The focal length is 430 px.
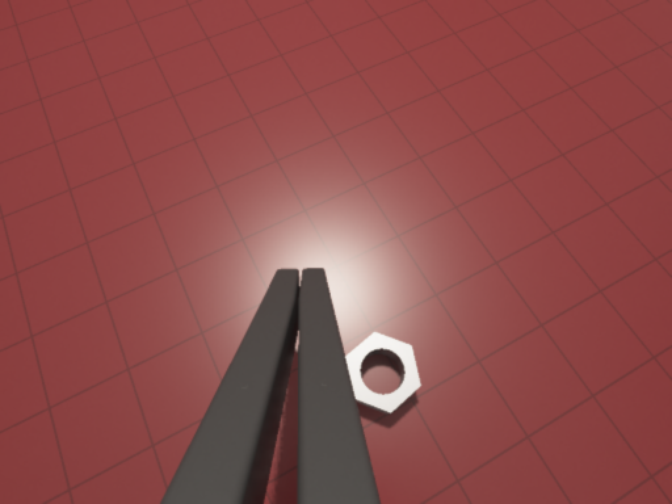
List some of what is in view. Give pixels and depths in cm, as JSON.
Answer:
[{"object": "nut", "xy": [402, 362], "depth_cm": 16.2}]

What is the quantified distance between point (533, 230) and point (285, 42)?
0.170 m

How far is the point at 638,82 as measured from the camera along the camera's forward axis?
23.1 cm

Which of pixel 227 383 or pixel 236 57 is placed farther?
pixel 236 57

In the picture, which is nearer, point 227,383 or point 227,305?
point 227,383

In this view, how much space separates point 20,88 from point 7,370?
0.154 m

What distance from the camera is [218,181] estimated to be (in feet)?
0.682

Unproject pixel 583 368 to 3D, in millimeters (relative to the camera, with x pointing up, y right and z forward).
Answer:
(-47, 100, 172)

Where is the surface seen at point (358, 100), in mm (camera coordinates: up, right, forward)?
(81, 12, 227)

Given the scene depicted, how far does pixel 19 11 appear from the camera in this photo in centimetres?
25.6

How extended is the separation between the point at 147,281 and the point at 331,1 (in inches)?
7.70

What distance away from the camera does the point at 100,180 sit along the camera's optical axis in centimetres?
20.9

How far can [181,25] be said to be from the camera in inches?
9.85

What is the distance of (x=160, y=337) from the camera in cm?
17.8

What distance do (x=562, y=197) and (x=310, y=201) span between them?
12.0 cm

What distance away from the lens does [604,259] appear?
19.1 cm

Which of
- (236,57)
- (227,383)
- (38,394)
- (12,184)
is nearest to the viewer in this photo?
(227,383)

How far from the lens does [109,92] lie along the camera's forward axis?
23.1 centimetres
